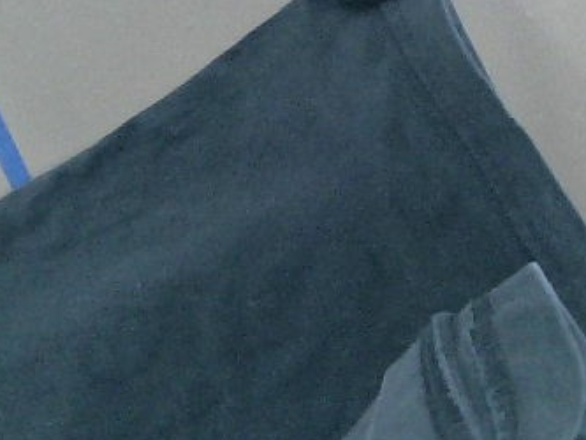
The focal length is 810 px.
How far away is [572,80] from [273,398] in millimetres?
161

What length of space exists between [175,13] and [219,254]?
0.092 m

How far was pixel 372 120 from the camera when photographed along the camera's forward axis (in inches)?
11.30

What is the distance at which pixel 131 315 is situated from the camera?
0.320m

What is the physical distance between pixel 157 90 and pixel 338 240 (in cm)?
8.9

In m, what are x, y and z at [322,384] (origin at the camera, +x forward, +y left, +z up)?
(0.309, -0.011, -0.061)

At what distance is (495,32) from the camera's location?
279mm

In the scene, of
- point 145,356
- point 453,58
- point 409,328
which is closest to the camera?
point 453,58

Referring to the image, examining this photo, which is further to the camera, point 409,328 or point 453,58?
point 409,328

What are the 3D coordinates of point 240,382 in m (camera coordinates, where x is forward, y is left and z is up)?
(0.317, 0.020, -0.062)

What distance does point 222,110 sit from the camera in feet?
0.983

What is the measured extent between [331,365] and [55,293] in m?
0.111

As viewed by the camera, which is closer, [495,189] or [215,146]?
[495,189]

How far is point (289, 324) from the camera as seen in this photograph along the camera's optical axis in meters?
0.308

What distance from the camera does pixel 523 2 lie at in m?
0.275

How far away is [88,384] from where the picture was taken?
12.91 inches

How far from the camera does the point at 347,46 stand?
0.284 metres

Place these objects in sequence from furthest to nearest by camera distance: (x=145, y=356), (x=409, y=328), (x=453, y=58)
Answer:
(x=145, y=356)
(x=409, y=328)
(x=453, y=58)

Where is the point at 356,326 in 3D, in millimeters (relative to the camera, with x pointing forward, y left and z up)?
(303, -23, -39)

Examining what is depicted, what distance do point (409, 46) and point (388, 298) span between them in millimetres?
91

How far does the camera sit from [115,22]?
0.305m

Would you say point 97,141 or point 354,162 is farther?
point 97,141
